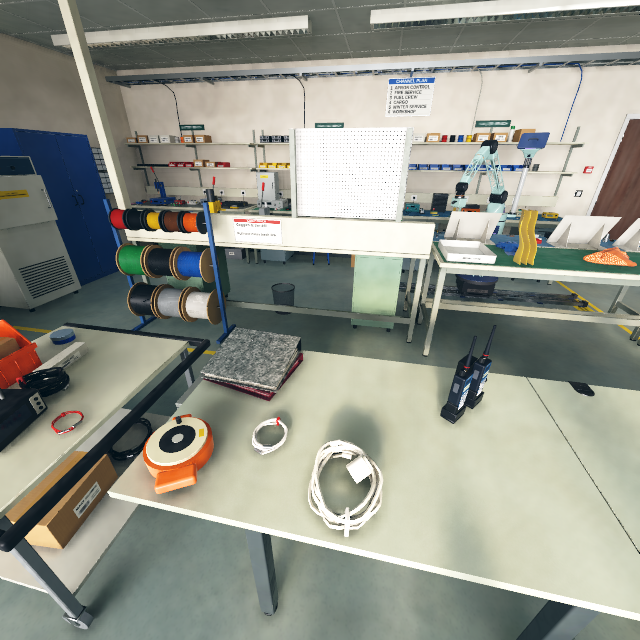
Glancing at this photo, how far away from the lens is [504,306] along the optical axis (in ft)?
9.798

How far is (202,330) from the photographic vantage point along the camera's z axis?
3002mm

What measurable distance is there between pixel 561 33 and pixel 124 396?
5226 mm

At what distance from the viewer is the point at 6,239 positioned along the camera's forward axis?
3.002 metres

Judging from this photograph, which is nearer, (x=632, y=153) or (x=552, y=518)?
(x=552, y=518)

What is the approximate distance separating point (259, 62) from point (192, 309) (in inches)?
154.62

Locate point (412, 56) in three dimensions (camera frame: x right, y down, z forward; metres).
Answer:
(1.219, -3.473, 3.921)

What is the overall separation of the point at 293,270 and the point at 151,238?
86.71 inches

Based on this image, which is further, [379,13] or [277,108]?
[277,108]

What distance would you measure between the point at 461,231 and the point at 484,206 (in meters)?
2.228

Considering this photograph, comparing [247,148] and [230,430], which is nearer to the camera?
[230,430]

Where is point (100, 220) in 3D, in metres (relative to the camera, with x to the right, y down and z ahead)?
(-3.099, -1.405, 4.200)

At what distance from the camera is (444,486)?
0.824 meters

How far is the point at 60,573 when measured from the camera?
107.5 cm

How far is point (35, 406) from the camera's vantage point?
1022 millimetres

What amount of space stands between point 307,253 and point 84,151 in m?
3.387

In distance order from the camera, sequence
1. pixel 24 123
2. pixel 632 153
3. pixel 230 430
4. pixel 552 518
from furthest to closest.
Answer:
1. pixel 632 153
2. pixel 24 123
3. pixel 230 430
4. pixel 552 518

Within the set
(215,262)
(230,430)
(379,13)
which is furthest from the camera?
(379,13)

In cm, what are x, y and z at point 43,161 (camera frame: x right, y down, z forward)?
(-318.9, -182.8, 343.2)

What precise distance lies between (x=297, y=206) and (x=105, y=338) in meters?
1.680

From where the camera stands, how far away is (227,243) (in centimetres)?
268.8

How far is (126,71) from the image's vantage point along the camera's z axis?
4667 mm

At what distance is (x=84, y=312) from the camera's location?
3.335 metres
